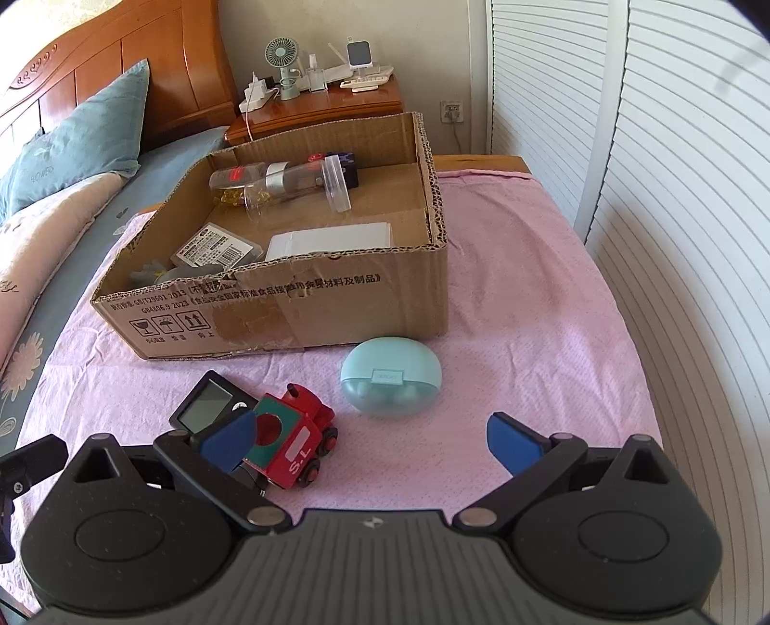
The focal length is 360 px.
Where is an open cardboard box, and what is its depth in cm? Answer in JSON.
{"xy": [314, 308], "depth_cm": 20.9}
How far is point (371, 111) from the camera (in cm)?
77.4
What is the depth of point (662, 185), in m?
0.318
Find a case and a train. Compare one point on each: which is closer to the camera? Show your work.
Case: pixel (391, 383), depth ≈ 19.9 cm
Train: pixel (294, 443), depth ≈ 16.2 cm
Depths: 16.2 < 19.9
Closer: train
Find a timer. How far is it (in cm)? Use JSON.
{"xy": [208, 402], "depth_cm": 22.1}
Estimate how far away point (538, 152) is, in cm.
76.5
